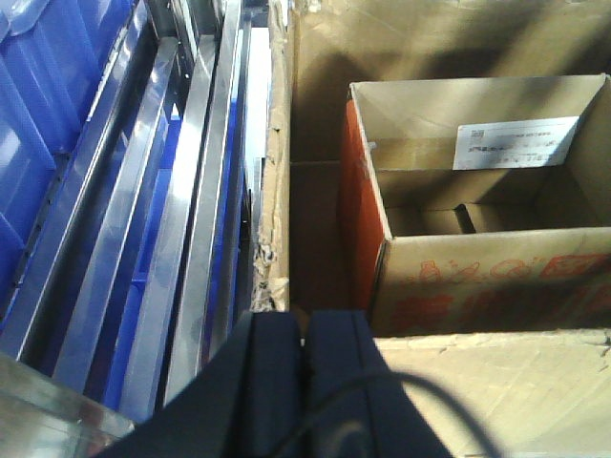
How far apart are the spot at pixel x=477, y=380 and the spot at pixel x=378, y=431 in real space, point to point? 16.8 cm
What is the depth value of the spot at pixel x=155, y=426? 6.9 cm
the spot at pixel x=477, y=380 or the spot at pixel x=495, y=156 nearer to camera The spot at pixel x=477, y=380
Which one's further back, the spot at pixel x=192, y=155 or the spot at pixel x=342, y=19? The spot at pixel x=192, y=155
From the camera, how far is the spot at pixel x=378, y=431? 7.0 cm
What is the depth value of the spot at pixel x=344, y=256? 41.2 cm
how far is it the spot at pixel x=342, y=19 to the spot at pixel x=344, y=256 19.7 cm
